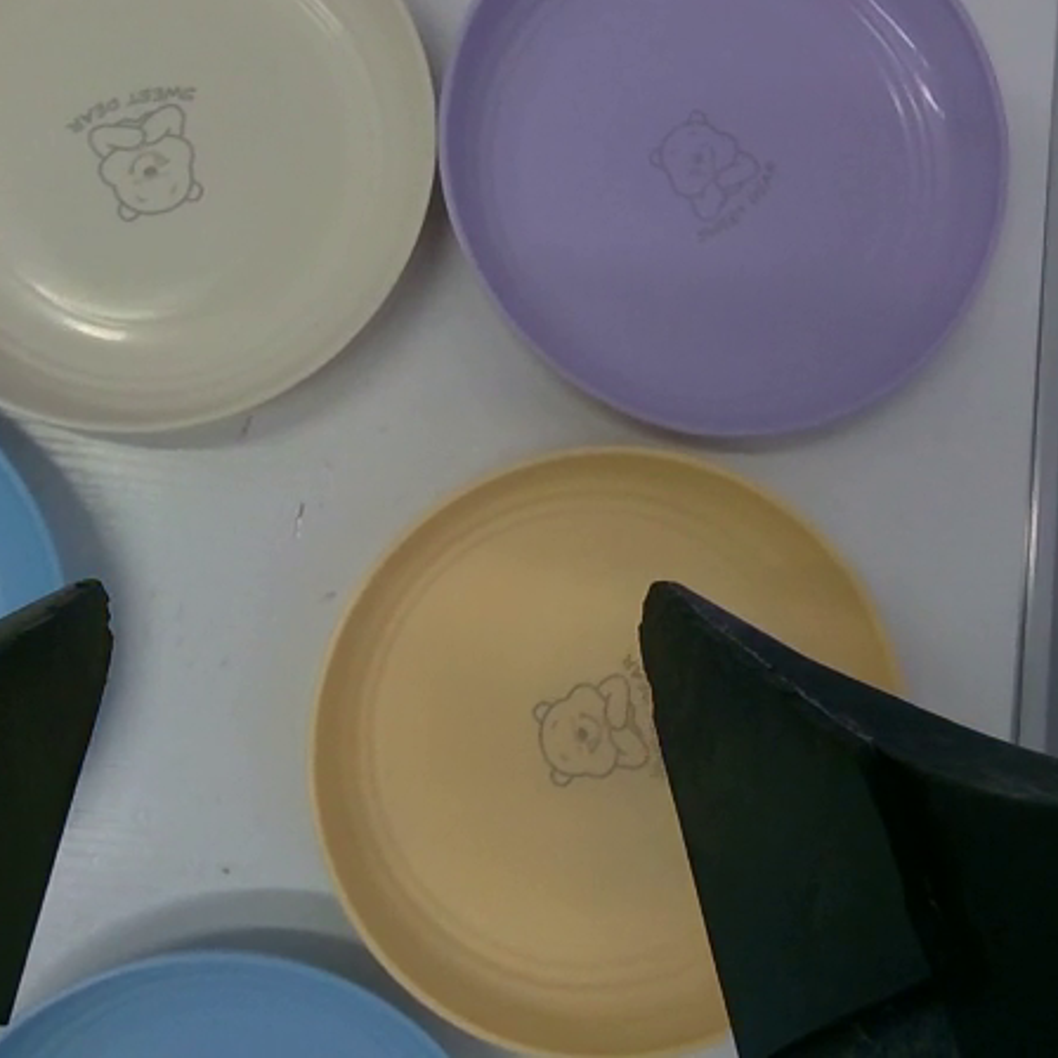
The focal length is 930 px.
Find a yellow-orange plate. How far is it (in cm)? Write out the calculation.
Pixel: (527, 657)
Opposite edges: (438, 1015), (713, 471)
Span in the image = √((713 - 438)² + (1015 - 471)²) = 610 px
Actual span ≈ 19.6 cm
Depth = focal length · actual span / span in the image = 930 · 19.6 / 610 = 29.9 cm
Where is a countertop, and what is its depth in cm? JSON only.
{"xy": [270, 504], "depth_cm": 31.9}
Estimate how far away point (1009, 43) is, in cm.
34.6
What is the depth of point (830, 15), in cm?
33.8
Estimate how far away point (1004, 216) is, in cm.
34.2
